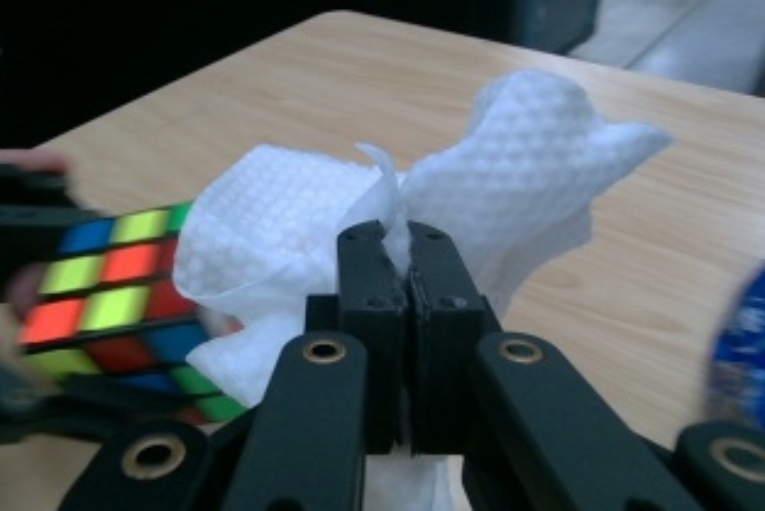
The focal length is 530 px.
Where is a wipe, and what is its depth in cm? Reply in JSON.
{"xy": [538, 150], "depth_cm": 11.5}
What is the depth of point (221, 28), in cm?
109.3
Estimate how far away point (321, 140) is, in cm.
40.7
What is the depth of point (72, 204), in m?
0.21
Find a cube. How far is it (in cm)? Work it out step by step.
Pixel: (116, 297)
Edges: (24, 354), (200, 310)
Span in the image = sqrt((200 - 24)^2 + (354 - 310)^2) = 181 px
Physical span: about 5.2 cm
Distance from the camera = focal length * physical span / span in the image = 530 * 5.2 / 181 = 15.2 cm
